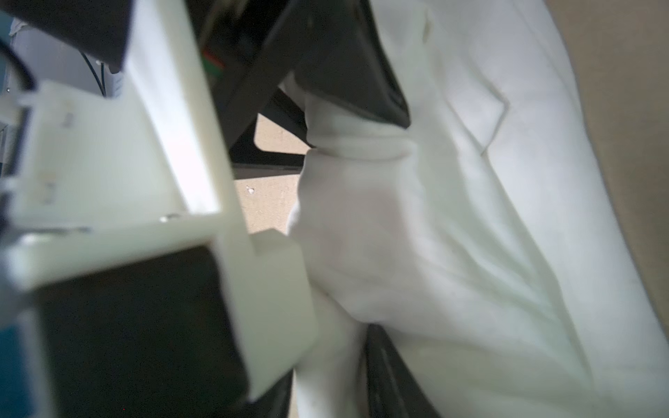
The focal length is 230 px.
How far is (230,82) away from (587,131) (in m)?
0.157

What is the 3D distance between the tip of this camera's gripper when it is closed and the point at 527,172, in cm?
11.3

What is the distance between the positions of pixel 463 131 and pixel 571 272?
2.88 inches

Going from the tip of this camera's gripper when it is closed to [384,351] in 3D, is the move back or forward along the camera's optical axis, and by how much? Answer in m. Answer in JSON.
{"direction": "back", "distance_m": 0.018}

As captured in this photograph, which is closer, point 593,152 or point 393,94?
point 393,94

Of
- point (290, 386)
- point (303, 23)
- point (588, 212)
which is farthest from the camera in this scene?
point (588, 212)

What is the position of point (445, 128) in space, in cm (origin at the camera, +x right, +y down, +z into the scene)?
(5.4, -3.5, 11.2)

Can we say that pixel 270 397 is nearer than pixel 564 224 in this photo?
Yes

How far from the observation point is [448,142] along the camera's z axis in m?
0.111

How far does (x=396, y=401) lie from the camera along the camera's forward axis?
0.061m

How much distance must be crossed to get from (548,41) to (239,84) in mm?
152

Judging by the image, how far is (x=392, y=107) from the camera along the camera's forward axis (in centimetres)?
9.1

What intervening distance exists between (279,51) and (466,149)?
3.60 inches

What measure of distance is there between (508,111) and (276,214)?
0.524 feet

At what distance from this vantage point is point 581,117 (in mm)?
111

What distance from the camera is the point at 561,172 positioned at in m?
0.106

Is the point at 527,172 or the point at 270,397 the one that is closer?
the point at 270,397

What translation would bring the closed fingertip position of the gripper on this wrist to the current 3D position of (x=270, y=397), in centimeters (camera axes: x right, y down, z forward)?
(-1.7, -0.4, -3.3)

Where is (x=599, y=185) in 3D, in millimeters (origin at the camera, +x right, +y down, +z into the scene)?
(119, -9, 104)

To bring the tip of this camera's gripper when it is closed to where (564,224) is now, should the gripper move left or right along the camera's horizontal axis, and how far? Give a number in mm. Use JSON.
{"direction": "right", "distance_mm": 102}

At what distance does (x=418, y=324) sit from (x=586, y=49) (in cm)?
15.3

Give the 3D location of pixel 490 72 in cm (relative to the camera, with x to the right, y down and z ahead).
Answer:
(8.0, -6.3, 11.8)

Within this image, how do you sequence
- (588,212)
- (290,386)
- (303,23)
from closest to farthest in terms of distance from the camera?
(303,23) → (290,386) → (588,212)

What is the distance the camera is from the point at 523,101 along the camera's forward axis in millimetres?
114

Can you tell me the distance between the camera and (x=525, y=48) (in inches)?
4.62

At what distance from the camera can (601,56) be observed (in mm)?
116

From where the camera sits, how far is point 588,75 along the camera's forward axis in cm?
11.6
